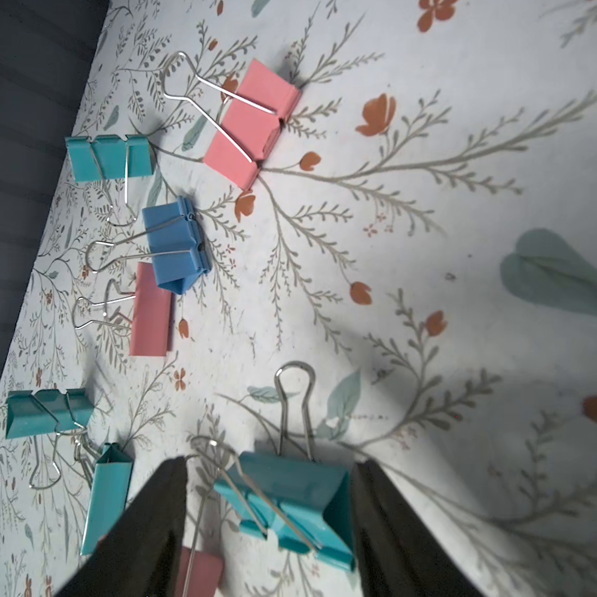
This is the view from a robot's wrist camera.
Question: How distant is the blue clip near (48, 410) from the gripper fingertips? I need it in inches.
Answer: I'd put it at 8.3in.

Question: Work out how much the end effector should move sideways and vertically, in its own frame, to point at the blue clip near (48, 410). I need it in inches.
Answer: The sideways and vertical offset from the gripper's axis to the blue clip near (48, 410) is 6.0in to the left and 3.7in down.

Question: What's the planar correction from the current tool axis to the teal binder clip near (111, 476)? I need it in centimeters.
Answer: The sideways and vertical offset from the gripper's axis to the teal binder clip near (111, 476) is 9.5cm to the left and 10.2cm down.

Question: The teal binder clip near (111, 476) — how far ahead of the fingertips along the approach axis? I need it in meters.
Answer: Looks like 0.073m.

